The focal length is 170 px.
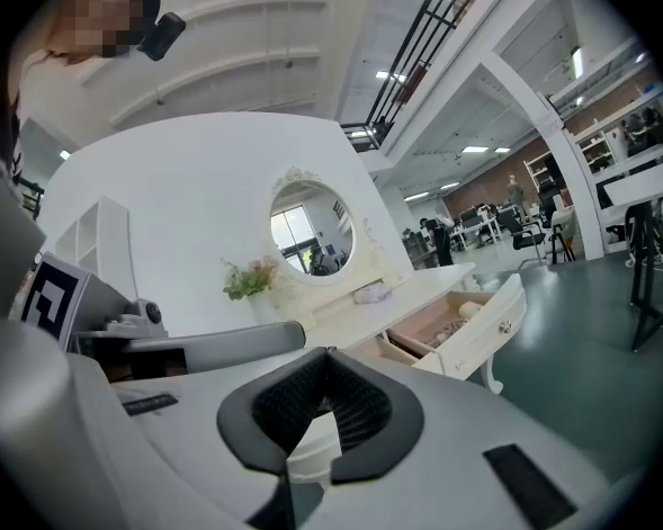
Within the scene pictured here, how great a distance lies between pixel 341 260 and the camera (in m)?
0.93

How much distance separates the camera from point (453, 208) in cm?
490.2

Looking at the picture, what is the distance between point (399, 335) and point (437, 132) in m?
3.69

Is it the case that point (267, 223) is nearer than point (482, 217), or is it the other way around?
point (267, 223)

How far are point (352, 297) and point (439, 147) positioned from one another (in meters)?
4.17

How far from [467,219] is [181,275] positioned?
6.15 metres

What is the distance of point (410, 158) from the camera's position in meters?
3.00

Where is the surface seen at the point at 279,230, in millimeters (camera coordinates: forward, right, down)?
(885, -280, -189)

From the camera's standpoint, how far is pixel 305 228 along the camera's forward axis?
927mm

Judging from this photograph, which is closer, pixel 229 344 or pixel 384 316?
pixel 229 344

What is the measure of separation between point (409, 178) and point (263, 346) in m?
5.14

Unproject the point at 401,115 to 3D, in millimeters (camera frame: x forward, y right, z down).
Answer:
(2042, 1114, -2359)

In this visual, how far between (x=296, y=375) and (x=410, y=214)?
4.90 m

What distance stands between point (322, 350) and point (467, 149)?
4654 millimetres

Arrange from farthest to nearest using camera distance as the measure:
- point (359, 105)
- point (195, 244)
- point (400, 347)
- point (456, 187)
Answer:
point (456, 187) → point (359, 105) → point (195, 244) → point (400, 347)

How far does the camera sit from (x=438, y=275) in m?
0.69

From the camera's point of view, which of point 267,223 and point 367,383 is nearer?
point 367,383

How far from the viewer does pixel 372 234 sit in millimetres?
943

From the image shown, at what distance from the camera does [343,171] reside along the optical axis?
990 millimetres

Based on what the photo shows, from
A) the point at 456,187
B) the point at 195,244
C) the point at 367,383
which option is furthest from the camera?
the point at 456,187

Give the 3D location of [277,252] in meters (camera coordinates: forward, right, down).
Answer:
(0.836, -0.274, -0.062)

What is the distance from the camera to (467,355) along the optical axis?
0.29 meters

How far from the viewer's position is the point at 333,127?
1.06m
